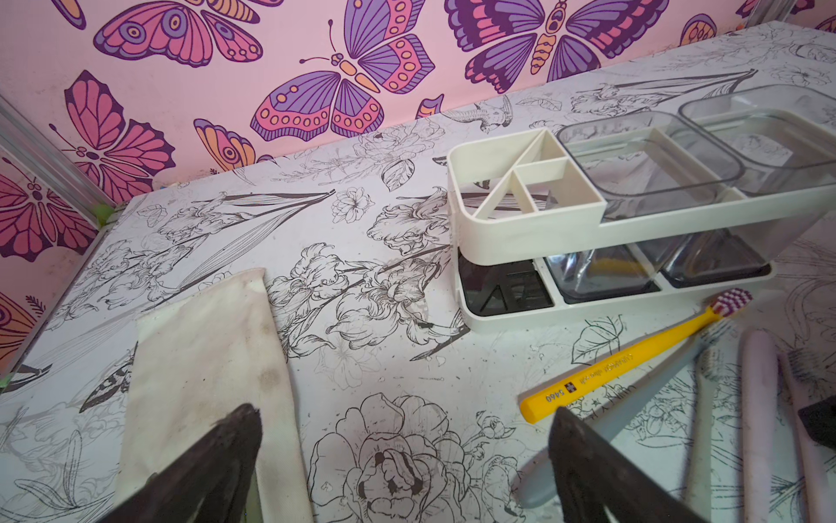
In the direction the gripper is pointing, how far off is the yellow toothbrush at (541, 404)? Spell it out.
Answer:
seven centimetres
Relative to where the hand is now, is the yellow toothbrush at (541, 404) left or right?
Answer:
right
